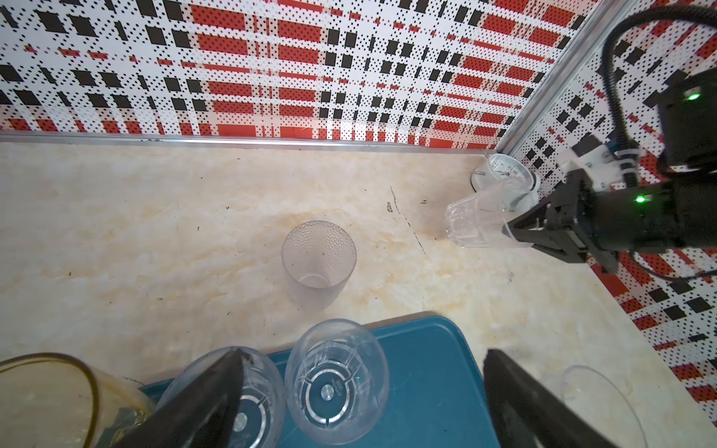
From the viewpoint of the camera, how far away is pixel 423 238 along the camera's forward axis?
43.6 centimetres

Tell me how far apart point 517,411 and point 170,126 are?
23.43 inches

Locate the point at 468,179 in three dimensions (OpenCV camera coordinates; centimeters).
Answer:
(24.0, -8.8, 56.9)

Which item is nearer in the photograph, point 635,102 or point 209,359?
point 209,359

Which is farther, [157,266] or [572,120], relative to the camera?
[572,120]

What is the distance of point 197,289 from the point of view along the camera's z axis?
30.5cm

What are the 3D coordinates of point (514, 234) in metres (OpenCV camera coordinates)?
(0.192, 0.016, 0.318)

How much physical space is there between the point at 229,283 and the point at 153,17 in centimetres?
35.9

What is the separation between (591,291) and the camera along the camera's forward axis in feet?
1.51

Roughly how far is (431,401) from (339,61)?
0.51 m

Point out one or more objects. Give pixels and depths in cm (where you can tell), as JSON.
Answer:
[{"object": "alarm clock", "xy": [504, 170], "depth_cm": 54.1}, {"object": "held tumbler", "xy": [474, 220]}]

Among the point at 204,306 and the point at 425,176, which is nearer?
the point at 204,306

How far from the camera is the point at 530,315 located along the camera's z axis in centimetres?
39.7

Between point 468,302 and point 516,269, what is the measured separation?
0.13 m

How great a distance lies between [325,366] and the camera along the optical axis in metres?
0.29

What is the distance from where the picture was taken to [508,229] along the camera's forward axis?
1.018ft

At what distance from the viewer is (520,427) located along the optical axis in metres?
0.08

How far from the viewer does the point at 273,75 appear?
447 millimetres
